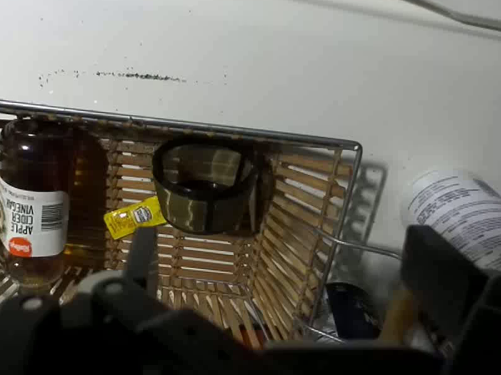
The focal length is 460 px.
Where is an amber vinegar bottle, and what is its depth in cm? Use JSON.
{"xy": [34, 223], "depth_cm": 41.6}
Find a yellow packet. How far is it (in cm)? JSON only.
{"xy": [133, 218], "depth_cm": 46.6}
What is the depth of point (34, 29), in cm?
38.9
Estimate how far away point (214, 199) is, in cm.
40.6
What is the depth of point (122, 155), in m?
0.446
